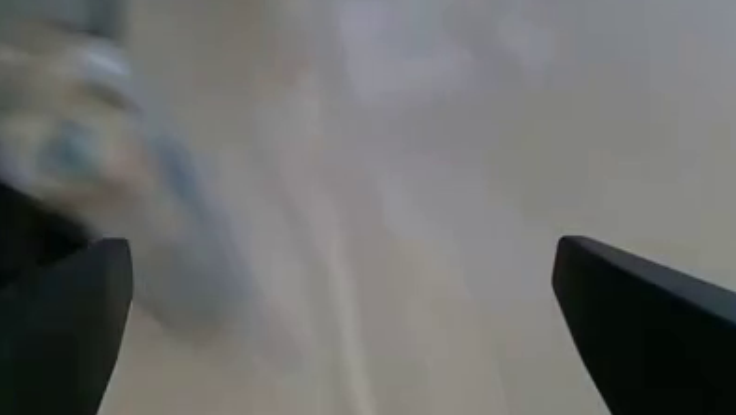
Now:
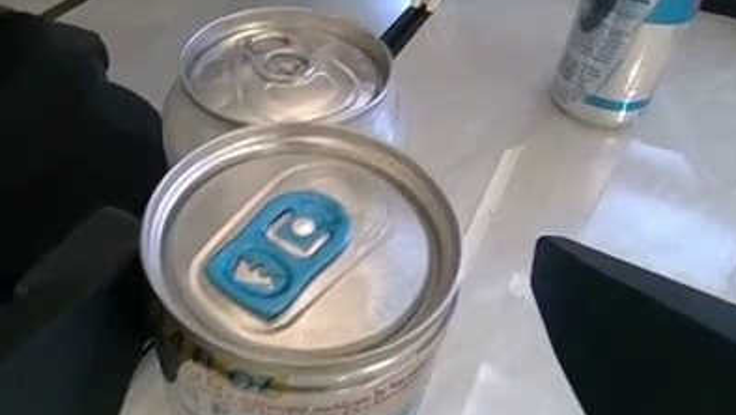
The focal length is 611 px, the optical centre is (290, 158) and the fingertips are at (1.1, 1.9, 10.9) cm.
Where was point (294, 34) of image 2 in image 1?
[52, 52]
